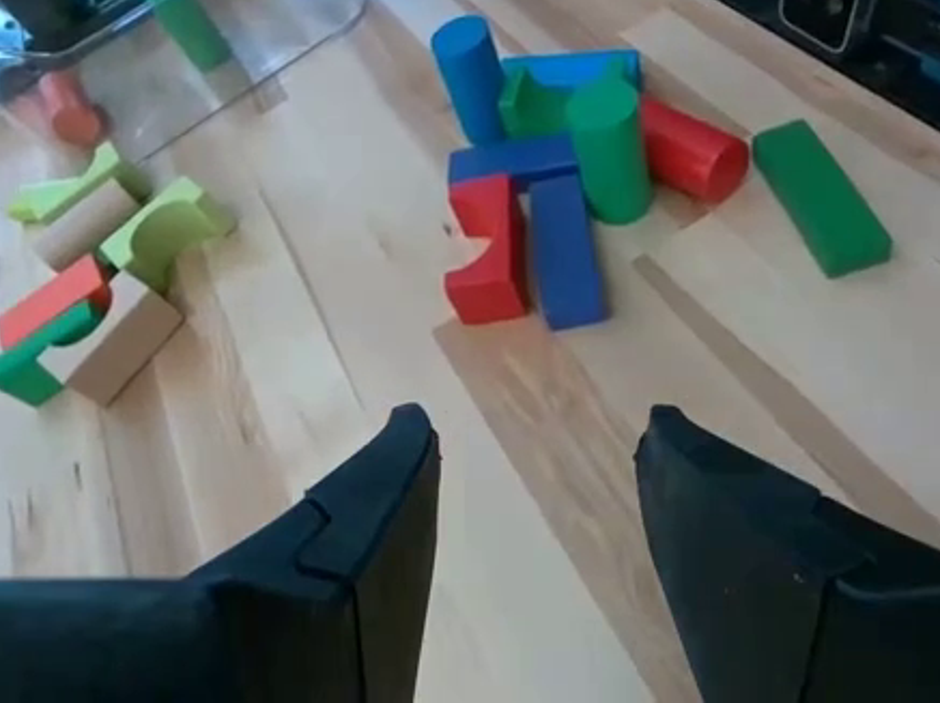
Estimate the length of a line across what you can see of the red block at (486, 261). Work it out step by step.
True size ≈ 6.6 cm
Opposite edges: (486, 177), (486, 321)
Size in the image = 321 − 177 = 144 px
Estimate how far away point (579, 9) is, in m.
0.414
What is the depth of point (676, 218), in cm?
31.2
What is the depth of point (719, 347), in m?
0.273
